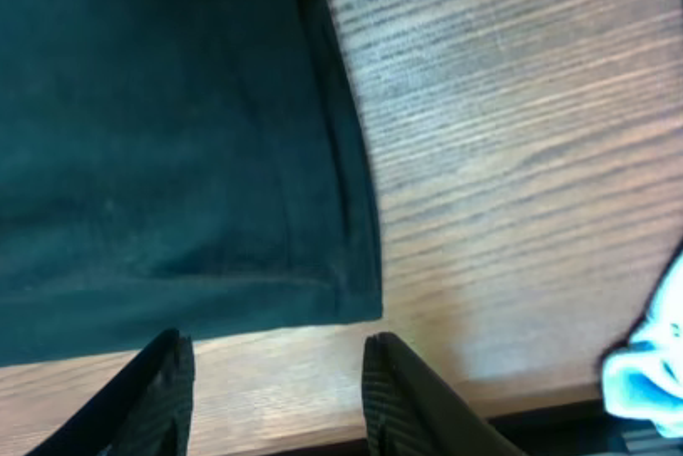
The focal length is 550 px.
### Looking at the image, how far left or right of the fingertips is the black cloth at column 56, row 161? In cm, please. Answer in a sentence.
Relative to the jaws, the side-to-side position of the black cloth at column 56, row 161 is 7.1 centimeters to the left.

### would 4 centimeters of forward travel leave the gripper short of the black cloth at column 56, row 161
Yes.

